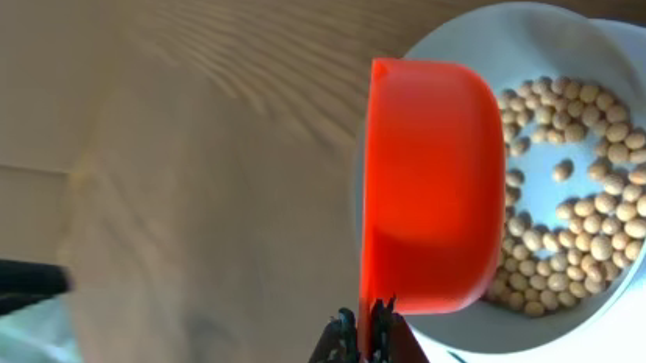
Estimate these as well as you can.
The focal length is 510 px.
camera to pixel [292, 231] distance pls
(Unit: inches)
15.3 in.
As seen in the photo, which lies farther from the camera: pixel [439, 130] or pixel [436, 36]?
Pixel [436, 36].
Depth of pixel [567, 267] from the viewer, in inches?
7.0 in.
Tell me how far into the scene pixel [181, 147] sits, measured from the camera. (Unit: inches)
22.5 in.
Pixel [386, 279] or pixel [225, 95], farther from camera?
Pixel [225, 95].
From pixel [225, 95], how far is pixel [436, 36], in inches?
13.7 in.
